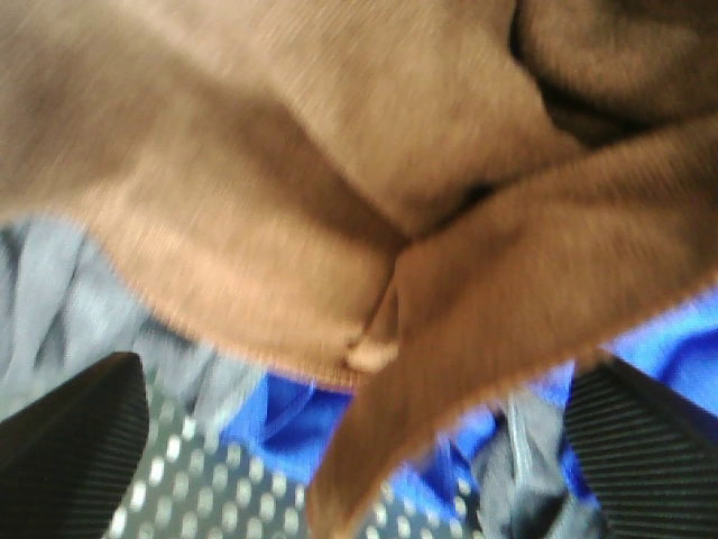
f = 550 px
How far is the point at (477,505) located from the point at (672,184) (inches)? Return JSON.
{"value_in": 6.8}
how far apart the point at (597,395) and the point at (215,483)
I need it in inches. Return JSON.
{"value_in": 6.1}
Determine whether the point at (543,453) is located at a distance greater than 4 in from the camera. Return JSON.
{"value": true}
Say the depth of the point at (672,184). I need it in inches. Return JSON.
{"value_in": 4.1}
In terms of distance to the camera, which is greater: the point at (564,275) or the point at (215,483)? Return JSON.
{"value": "point at (215,483)"}
